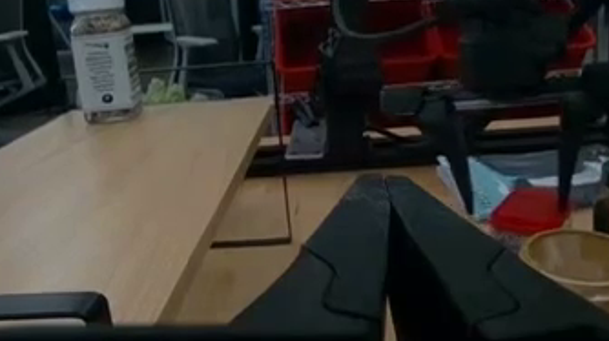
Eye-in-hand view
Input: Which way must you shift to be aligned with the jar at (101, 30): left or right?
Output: left
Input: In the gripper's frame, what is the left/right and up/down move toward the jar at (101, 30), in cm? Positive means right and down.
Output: (-20.2, 5.1)
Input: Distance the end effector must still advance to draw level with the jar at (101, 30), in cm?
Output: 36.8
